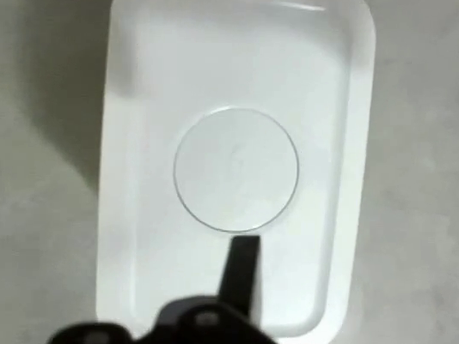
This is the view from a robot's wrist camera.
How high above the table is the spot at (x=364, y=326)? About 0.0 cm
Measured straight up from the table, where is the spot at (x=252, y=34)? About 15.9 cm
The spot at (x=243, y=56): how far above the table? About 15.9 cm
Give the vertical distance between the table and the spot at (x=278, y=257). About 16.1 cm
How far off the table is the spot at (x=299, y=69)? About 15.9 cm
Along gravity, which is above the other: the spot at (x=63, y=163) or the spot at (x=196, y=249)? The spot at (x=196, y=249)
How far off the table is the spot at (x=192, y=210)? About 16.0 cm
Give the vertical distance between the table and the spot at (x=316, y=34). About 15.9 cm
